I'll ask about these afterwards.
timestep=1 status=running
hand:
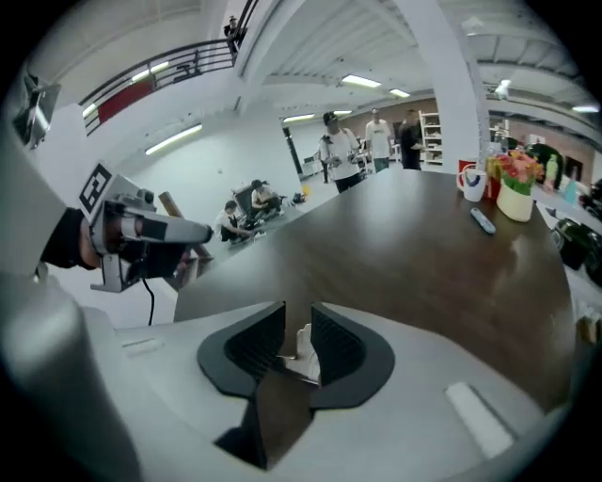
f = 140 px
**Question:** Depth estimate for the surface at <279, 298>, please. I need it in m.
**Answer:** Approx. 0.26 m

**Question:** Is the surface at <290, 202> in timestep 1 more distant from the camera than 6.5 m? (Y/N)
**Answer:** N

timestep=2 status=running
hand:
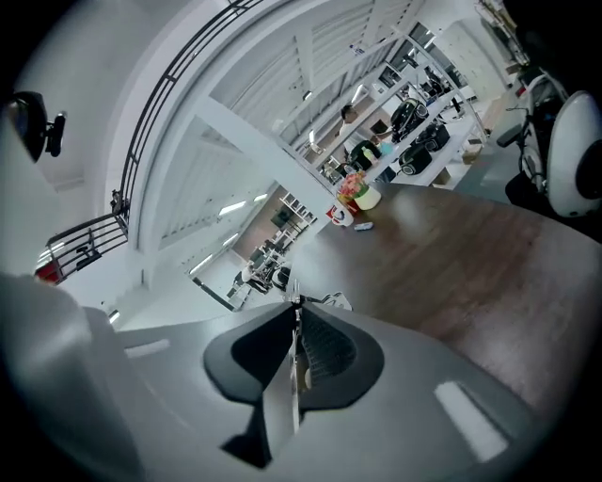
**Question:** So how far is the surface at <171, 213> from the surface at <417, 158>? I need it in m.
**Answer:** Approx. 3.43 m

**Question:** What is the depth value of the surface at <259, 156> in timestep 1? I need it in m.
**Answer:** Approx. 3.08 m

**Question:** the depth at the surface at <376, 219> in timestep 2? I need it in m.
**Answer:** Approx. 0.53 m

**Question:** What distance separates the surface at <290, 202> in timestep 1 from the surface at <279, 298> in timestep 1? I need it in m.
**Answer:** Approx. 3.60 m

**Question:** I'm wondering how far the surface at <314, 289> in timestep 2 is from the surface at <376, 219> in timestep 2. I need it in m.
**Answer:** Approx. 0.37 m

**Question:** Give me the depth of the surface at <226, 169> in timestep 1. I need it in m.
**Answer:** Approx. 2.82 m

